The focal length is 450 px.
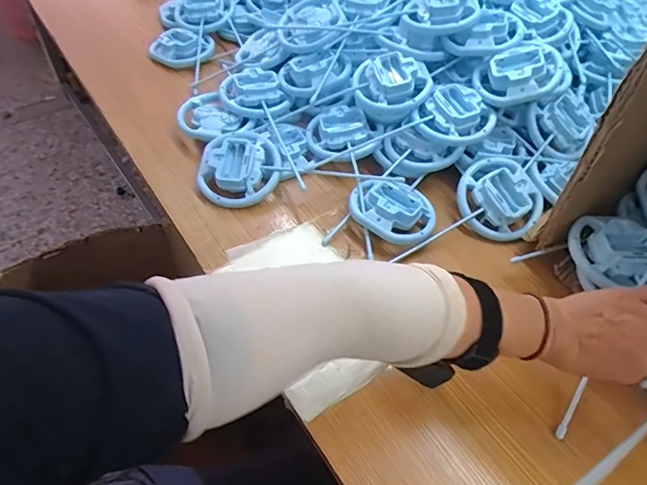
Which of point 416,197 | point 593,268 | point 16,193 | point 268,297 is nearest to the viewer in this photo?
point 268,297

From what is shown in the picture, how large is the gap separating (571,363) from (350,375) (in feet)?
0.624

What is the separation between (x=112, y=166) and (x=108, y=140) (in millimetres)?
574

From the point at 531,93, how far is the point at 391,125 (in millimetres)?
176

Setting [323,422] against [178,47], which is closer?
[323,422]

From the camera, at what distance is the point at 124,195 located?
1.788 meters

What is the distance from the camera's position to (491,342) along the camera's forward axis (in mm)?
353

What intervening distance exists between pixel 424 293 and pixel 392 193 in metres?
0.248

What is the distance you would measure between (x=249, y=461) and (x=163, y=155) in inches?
16.30

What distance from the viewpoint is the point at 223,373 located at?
23.4 cm

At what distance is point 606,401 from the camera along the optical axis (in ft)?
1.338

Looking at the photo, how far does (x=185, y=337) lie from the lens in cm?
22.0

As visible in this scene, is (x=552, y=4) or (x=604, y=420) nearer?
(x=604, y=420)

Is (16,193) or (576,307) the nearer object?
(576,307)

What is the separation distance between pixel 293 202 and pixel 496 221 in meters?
0.268

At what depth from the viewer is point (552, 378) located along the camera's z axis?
42.4 centimetres

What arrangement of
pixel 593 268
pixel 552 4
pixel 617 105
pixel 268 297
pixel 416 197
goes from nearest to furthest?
pixel 268 297 < pixel 617 105 < pixel 593 268 < pixel 416 197 < pixel 552 4

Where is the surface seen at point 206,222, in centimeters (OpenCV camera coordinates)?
(-14.1, -2.4, 54.0)

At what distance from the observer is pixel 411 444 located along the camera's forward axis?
0.386 metres

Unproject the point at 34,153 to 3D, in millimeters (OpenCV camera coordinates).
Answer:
(-1244, -385, 1928)

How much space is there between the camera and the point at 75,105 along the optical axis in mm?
2328

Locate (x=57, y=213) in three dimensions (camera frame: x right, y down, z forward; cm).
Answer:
(-100.8, -11.0, 169.9)

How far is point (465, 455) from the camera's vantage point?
38.5 centimetres
